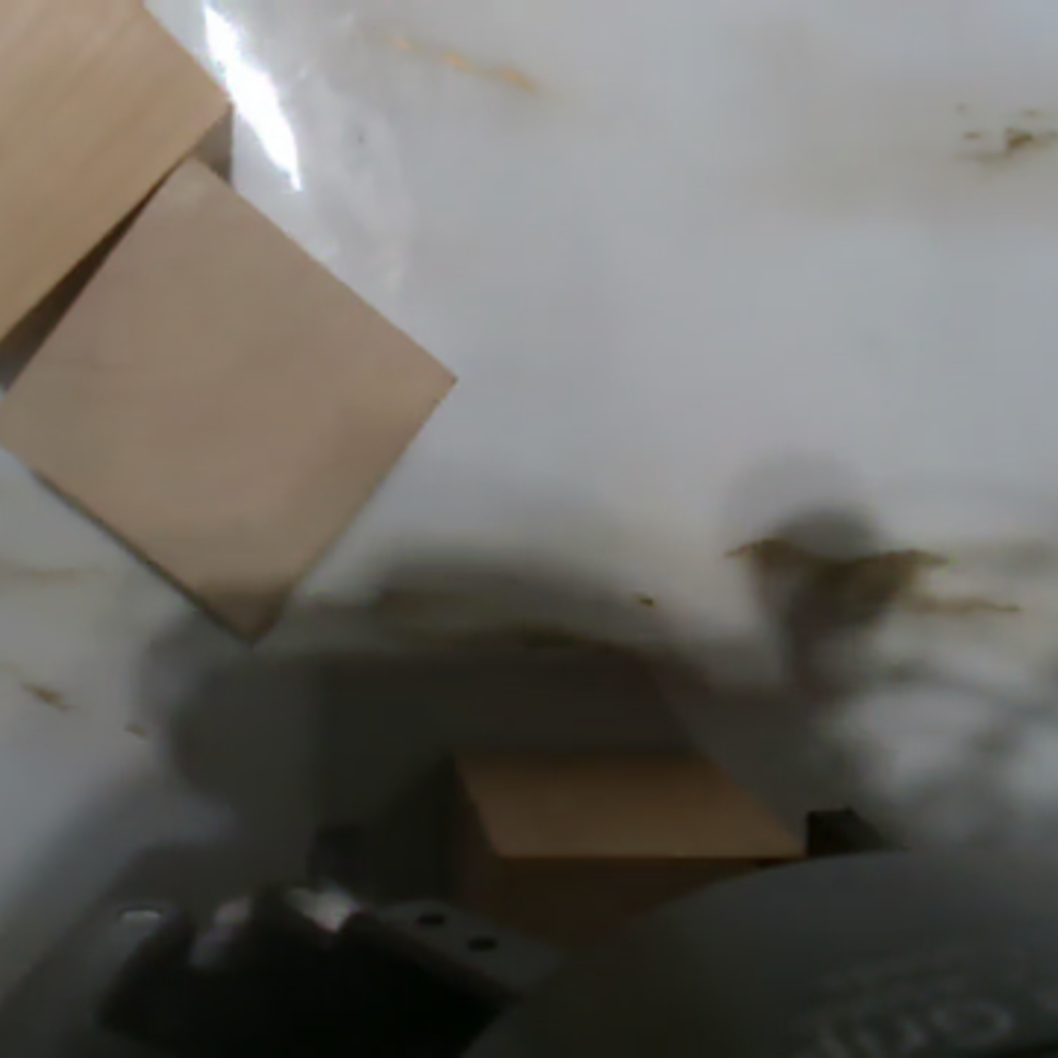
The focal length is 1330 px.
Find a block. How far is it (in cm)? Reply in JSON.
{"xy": [224, 398], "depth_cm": 18.6}
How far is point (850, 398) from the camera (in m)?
0.245
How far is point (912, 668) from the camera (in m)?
0.253
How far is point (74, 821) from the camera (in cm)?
24.3
